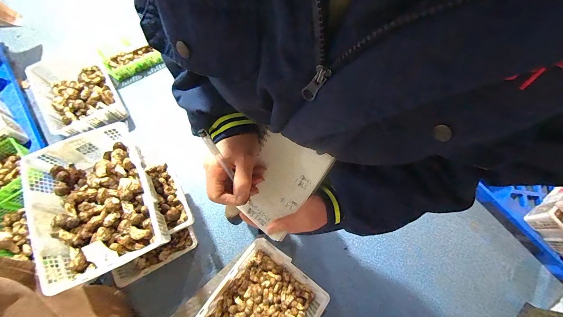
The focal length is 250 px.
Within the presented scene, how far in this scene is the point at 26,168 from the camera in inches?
33.01

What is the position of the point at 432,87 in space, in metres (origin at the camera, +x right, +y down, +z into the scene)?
(0.086, -0.040, 0.143)

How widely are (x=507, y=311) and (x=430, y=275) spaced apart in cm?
34.7

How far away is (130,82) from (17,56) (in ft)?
1.859

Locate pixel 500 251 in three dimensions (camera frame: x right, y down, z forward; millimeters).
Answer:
(1093, 463, 1265)

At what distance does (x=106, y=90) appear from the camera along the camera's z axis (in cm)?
131.2

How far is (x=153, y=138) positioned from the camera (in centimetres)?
140.3

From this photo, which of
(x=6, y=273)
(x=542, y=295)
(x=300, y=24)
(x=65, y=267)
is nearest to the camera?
(x=300, y=24)

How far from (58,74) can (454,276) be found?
2316mm

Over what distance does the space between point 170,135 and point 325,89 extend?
1.430 meters

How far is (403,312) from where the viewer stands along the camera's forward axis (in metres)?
1.180

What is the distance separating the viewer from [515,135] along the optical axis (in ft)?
0.570

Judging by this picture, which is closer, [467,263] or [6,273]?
[6,273]

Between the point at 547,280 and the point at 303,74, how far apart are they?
1737mm

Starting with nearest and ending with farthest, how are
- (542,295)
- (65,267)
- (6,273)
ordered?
(65,267), (6,273), (542,295)

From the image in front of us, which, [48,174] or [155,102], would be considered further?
[155,102]

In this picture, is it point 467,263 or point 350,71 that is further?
point 467,263

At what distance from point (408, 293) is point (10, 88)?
7.080ft

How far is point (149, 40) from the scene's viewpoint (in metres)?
0.224

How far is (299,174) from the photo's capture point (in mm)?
365

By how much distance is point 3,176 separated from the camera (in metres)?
1.107

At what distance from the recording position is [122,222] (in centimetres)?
86.4

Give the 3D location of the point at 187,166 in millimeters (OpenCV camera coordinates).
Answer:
(-501, 44, 1355)
